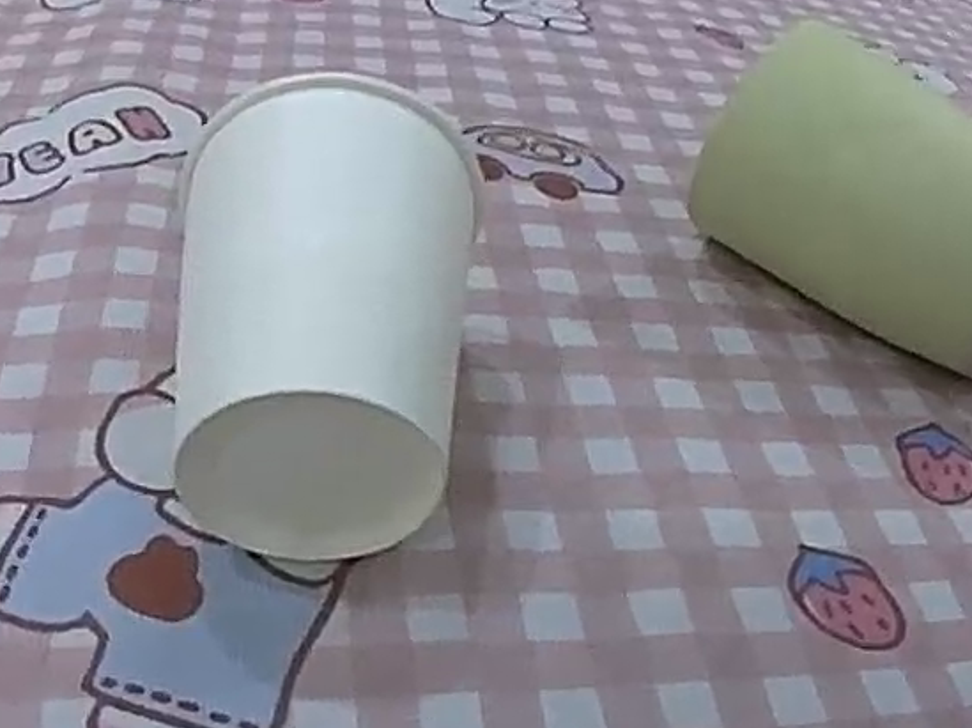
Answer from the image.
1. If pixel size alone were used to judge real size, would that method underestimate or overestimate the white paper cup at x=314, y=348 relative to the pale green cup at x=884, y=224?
Overestimate.
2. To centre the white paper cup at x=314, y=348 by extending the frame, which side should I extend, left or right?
Left.
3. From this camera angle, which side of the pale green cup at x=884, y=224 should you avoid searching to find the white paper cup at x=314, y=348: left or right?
Right.
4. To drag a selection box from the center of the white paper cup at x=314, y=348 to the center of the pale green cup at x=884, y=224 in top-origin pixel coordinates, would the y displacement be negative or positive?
Negative.
